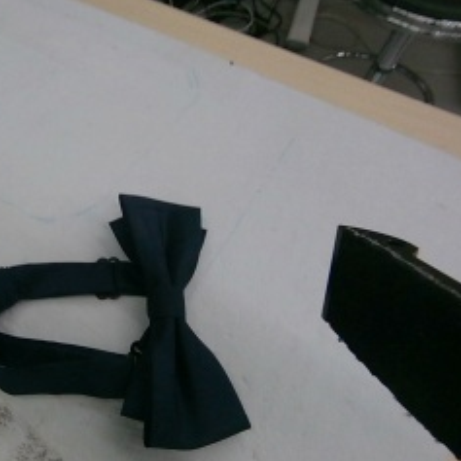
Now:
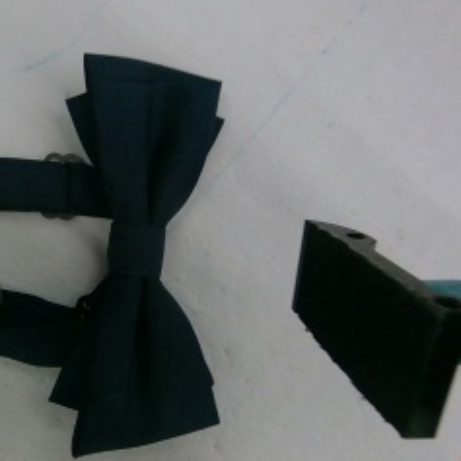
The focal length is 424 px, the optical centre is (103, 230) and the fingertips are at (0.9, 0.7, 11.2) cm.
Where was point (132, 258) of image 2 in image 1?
[165, 306]
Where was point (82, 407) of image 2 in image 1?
[147, 415]
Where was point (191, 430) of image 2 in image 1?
[231, 434]
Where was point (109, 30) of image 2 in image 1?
[127, 190]
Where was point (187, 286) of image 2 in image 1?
[205, 335]
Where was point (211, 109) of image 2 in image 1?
[197, 223]
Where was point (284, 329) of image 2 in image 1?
[282, 359]
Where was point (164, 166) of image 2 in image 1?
[175, 253]
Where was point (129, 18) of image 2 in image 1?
[138, 183]
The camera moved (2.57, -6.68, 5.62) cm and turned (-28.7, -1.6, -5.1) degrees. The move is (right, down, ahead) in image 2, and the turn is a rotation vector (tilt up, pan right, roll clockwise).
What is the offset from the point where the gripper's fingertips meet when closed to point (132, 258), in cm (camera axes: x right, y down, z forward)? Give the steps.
Match in image 1: (165, 306)
Lens distortion: small
Corrected for the turn = (165, 306) rotated by (28.7, 1.6, 5.1) degrees = (182, 94)
Parallax in y = 94 − 258 = -164 px
Pixels from centre = 94 − 230 = -136 px
Depth = (focal length × move down − pixels from centre × move ahead) ÷ parallax = (424 × (-6.68) − (-136) × 5.62) ÷ (-164) = (-2832.32 − (-764.32)) ÷ (-164) = -2068 ÷ (-164) = 12.6 cm
Right of the camera = (x − centre x) × depth ÷ focal length = (132 − 103) × 12.6 ÷ 424 = 0.9 cm
Down from the camera = (y − centre y) × depth ÷ focal length = (258 − 230) × 12.6 ÷ 424 = 0.8 cm
Offset = (right, down, depth) − fingertips = (0.9, 0.8, 12.6) − (0.9, 0.7, 11.2) = (0.0, 0.1, 1.4) cm
Between the fingers? maybe
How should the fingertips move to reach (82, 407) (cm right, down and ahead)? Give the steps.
Match in image 1: (147, 415)
Lens distortion: small
Corrected for the turn = (147, 415) rotated by (28.7, 1.6, 5.1) degrees = (149, 196)
Parallax in y = 196 − 407 = -211 px
Pixels from centre = 196 − 230 = -34 px
Depth = (focal length × move down − pixels from centre × move ahead) ÷ parallax = (424 × (-6.68) − (-34) × 5.62) ÷ (-211) = (-2832.32 − (-191.08)) ÷ (-211) = -2641.24 ÷ (-211) = 12.5 cm
Right of the camera = (x − centre x) × depth ÷ focal length = (82 − 103) × 12.5 ÷ 424 = -0.6 cm
Down from the camera = (y − centre y) × depth ÷ focal length = (407 − 230) × 12.5 ÷ 424 = 5.2 cm
Offset = (right, down, depth) − fingertips = (-0.6, 5.2, 12.5) − (0.9, 0.7, 11.2) = (-1.5, 4.5, 1.3) cm
Between the fingers? no
